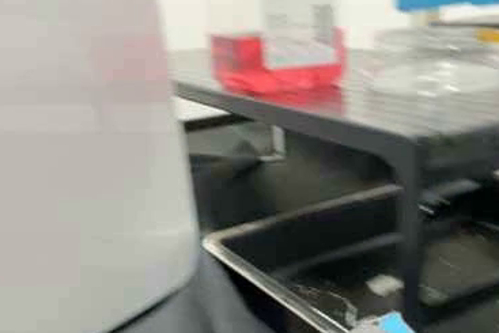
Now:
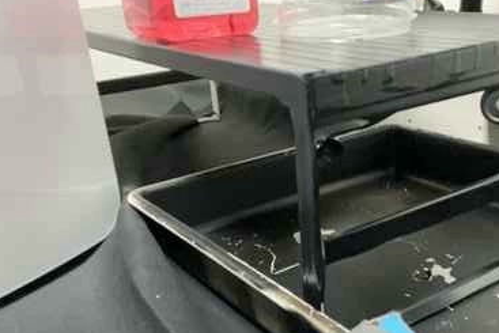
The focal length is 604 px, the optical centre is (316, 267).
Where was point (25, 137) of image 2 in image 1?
[112, 185]
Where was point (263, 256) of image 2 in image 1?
[340, 306]
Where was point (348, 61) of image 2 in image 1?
[454, 119]
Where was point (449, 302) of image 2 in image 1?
out of view
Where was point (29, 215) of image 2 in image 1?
[112, 261]
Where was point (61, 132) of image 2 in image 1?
[146, 179]
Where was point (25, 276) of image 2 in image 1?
[104, 321]
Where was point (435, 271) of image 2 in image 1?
out of view
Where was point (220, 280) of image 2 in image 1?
out of view
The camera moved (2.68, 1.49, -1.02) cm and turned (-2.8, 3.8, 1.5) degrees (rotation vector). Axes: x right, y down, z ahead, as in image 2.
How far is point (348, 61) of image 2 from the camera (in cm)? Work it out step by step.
Same point in image 1: (454, 119)
Lens distortion: small
Without the rotation = (454, 119) rotated by (2.8, -3.8, -1.5) degrees = (410, 86)
Shift in x = 410 - 348 = 62 px
Pixels from centre = 410 - 316 = 94 px
Depth = (focal length * move right - pixels from centre * move ahead) / shift = (604 * 2.68 - 94 * (-1.02)) / 62 = (1618.72 - (-95.88)) / 62 = 1714.6 / 62 = 27.7 cm
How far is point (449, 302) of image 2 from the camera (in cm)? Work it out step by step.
Same point in image 1: out of view, so can't triangulate
Estimated depth ≈ 37.1 cm
